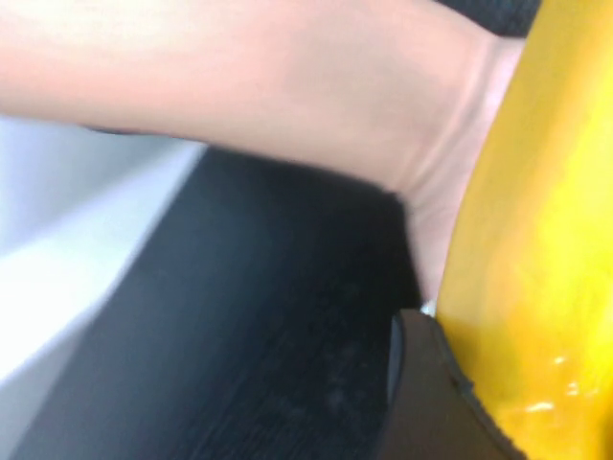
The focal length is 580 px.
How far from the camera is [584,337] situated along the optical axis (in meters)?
0.113

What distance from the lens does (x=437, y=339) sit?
0.097 meters

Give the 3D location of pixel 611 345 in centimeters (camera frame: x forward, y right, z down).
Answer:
(10.8, 5.7, 2.0)

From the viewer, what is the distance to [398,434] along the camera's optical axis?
64mm

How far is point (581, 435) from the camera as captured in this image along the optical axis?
111 millimetres

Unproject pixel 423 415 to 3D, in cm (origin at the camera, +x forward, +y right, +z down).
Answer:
(7.0, 1.5, 2.1)

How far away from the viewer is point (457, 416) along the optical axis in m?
0.070

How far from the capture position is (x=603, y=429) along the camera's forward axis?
109 mm

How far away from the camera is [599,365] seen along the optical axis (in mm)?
110

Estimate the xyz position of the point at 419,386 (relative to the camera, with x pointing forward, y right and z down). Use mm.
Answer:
(79, 16, 20)

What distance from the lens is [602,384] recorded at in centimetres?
10.9

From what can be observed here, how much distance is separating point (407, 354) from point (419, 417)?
0.068 ft

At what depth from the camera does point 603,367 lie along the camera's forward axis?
0.358 feet
